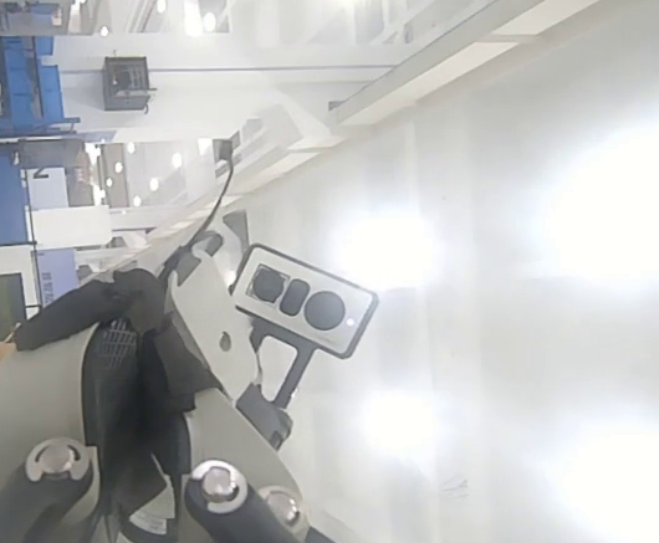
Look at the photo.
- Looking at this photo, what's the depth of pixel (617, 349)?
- 3.42 m
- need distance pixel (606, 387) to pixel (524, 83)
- 1.82 m
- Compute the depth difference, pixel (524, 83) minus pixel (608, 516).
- 0.68 m
